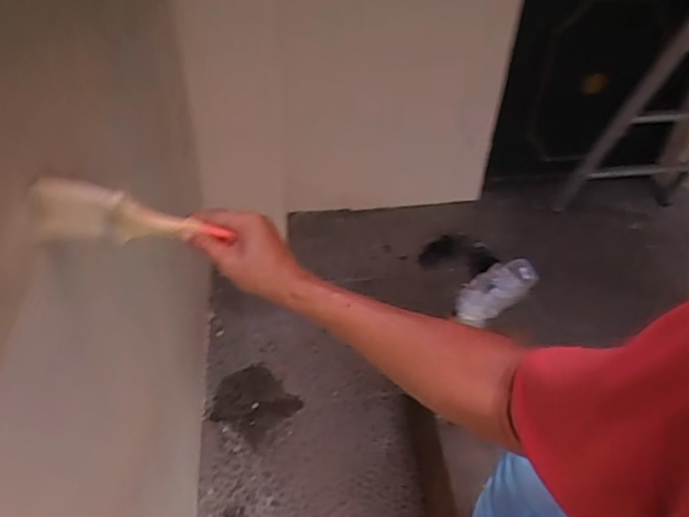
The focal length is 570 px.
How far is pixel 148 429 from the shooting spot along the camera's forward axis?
4.923ft

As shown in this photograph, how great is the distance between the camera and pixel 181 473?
4.934 feet

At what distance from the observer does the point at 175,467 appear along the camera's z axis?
1505 millimetres

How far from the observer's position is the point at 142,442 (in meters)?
1.48

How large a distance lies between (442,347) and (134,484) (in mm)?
1202

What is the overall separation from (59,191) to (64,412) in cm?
99.1

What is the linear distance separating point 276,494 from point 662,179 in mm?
1797

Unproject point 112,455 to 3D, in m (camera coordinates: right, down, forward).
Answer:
(-0.577, 0.491, 1.411)

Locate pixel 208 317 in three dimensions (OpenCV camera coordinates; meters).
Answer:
(-0.449, 0.195, 1.877)

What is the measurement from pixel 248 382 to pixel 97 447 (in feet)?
1.43

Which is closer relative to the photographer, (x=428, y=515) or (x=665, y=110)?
(x=428, y=515)

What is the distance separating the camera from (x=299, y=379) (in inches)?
66.59

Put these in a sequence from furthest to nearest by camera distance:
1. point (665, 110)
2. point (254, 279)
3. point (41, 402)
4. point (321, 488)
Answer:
point (665, 110) → point (321, 488) → point (41, 402) → point (254, 279)

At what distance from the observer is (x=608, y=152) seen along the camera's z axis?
2015mm

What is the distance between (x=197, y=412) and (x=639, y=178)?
1788 millimetres

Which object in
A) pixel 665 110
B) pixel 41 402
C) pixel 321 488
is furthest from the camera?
pixel 665 110

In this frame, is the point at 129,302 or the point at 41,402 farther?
the point at 129,302

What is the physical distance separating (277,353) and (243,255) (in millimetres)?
1232

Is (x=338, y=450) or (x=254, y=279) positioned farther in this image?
(x=338, y=450)

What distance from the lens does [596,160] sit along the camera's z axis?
2.06m

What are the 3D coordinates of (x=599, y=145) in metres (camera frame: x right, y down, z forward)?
(0.905, -0.401, 2.005)

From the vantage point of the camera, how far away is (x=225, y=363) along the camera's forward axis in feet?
5.83

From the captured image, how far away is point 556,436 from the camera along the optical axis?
34.2 centimetres
